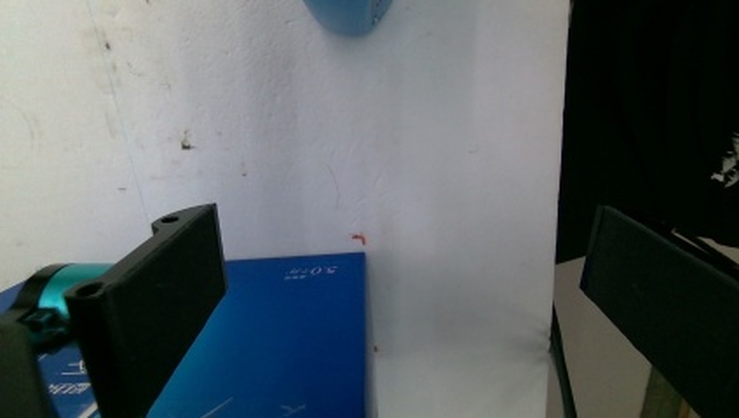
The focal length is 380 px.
Operator: Distance of the blue box located at column 279, row 347 from the lens? (in inches)
Robot: 6.9 inches
Operator: Distance of the point at column 377, row 279 from the lens? (in inches)
Robot: 11.3 inches
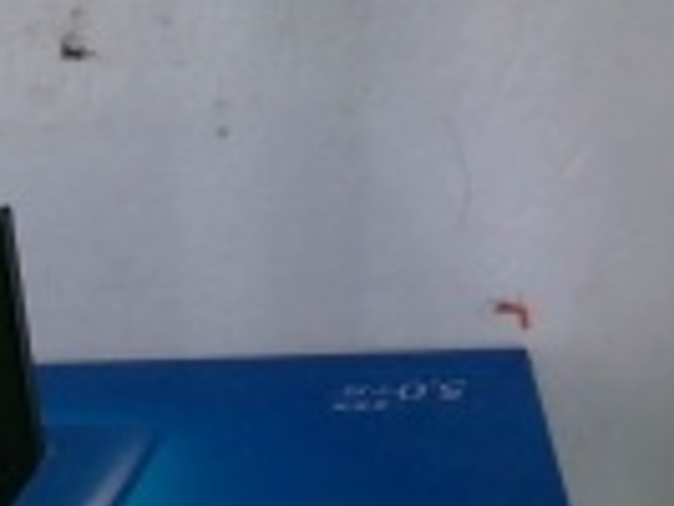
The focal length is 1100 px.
Operator: Distance of the point at column 478, row 473 from the lens? (in inches)
Robot: 9.4 inches
Operator: Distance of the point at column 529, row 32 from the lens? (in inches)
Robot: 11.1 inches
